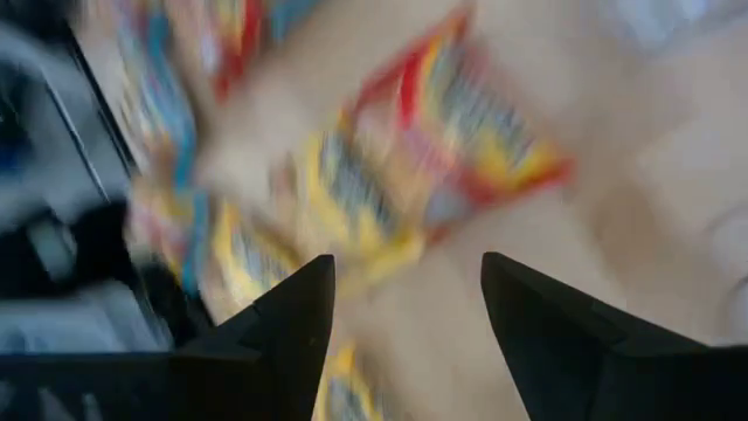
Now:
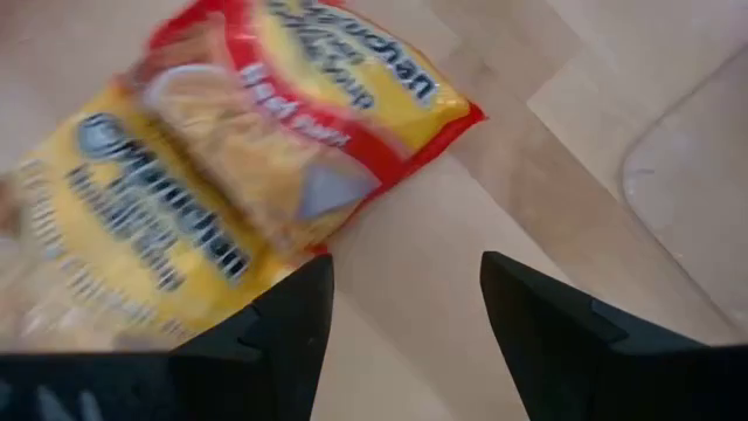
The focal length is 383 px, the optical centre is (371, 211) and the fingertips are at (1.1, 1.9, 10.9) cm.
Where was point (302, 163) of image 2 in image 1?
[430, 187]
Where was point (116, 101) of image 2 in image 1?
[343, 123]
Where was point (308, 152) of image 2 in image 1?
[434, 181]
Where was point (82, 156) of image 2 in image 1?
[322, 168]
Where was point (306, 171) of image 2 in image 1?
[432, 192]
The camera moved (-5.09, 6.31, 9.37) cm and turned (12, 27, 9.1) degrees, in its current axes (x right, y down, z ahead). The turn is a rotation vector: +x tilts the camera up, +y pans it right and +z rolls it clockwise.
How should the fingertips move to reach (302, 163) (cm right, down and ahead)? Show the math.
Match in image 1: (430, 187)
Lens distortion: small
Without the rotation = (430, 187) rotated by (-12, -27, -9.1) degrees = (246, 275)
Parallax in y = 275 − 163 = 112 px
Pixels from centre = 275 − 211 = 64 px
Depth = (focal length × move down − pixels from centre × move ahead) ÷ parallax = (383 × 6.31 − 64 × 9.37) ÷ 112 = (2416.73 − 599.68) ÷ 112 = 1817.05 ÷ 112 = 16.2 cm
Right of the camera = (x − centre x) × depth ÷ focal length = (302 − 371) × 16.2 ÷ 383 = -2.9 cm
Down from the camera = (y − centre y) × depth ÷ focal length = (163 − 211) × 16.2 ÷ 383 = -2.0 cm
From the fingertips = (right, down, depth) − fingertips = (-2.9, -2.0, 16.2) − (1.1, 1.9, 10.9) = (-4.0, -3.9, 5.3) cm
If I closed now, would that point be between the fingertips? no
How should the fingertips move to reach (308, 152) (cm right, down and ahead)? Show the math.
Match in image 1: (434, 181)
Lens distortion: small
Without the rotation = (434, 181) rotated by (-12, -27, -9.1) degrees = (250, 268)
Parallax in y = 268 − 152 = 116 px
Pixels from centre = 268 − 211 = 57 px
Depth = (focal length × move down − pixels from centre × move ahead) ÷ parallax = (383 × 6.31 − 57 × 9.37) ÷ 116 = (2416.73 − 534.09) ÷ 116 = 1882.64 ÷ 116 = 16.2 cm
Right of the camera = (x − centre x) × depth ÷ focal length = (308 − 371) × 16.2 ÷ 383 = -2.7 cm
Down from the camera = (y − centre y) × depth ÷ focal length = (152 − 211) × 16.2 ÷ 383 = -2.5 cm
From the fingertips = (right, down, depth) − fingertips = (-2.7, -2.5, 16.2) − (1.1, 1.9, 10.9) = (-3.8, -4.4, 5.3) cm
If I closed now, would that point be between the fingertips? no
